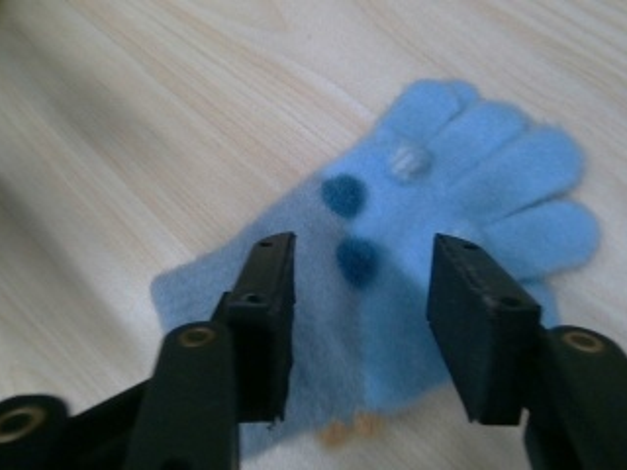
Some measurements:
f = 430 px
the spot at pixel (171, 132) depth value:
17.3 cm
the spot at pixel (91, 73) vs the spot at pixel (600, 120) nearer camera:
the spot at pixel (600, 120)
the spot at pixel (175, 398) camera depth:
5.6 cm
